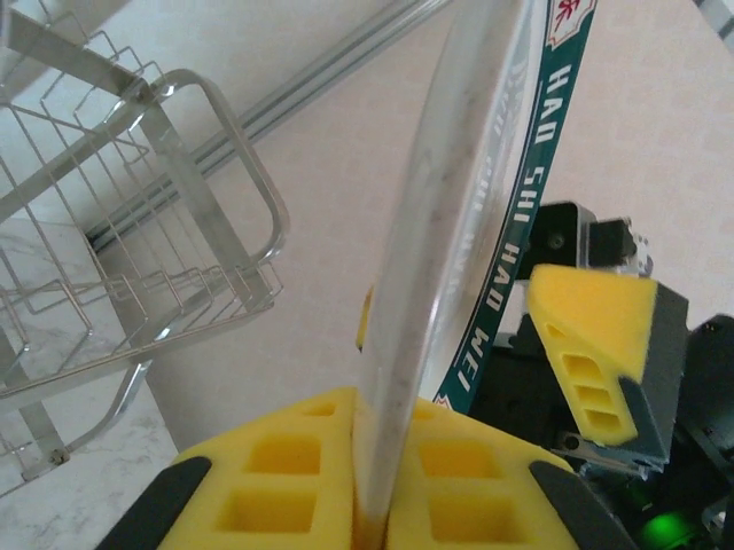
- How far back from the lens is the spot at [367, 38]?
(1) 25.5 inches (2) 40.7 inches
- 1
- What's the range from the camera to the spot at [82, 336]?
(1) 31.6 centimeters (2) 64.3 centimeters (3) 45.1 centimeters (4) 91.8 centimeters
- 2
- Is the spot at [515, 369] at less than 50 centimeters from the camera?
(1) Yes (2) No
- 1
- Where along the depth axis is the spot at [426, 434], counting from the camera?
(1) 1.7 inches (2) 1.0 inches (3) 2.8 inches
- 3
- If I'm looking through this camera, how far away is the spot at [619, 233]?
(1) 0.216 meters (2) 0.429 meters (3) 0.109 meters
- 1
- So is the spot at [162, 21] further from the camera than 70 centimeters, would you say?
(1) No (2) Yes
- 1
